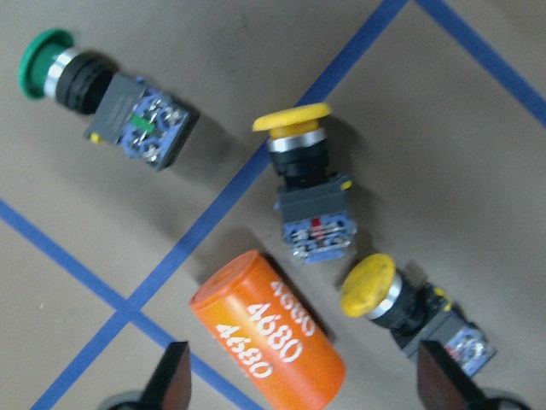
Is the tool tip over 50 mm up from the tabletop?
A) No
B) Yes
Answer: B
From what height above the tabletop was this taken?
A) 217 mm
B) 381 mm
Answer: A
